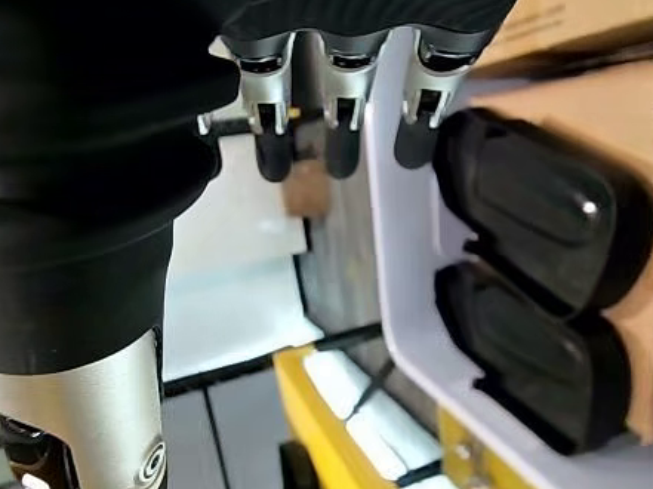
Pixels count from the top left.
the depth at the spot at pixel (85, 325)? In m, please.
roughly 0.063 metres
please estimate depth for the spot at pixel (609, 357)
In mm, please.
roughly 375 millimetres
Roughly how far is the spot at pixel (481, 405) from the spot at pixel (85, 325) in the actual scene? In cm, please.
roughly 51.7 centimetres
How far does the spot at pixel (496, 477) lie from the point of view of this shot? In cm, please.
roughly 88.7 centimetres
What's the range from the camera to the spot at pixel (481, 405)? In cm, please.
roughly 50.9 centimetres
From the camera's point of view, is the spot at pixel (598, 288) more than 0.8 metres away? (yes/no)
no
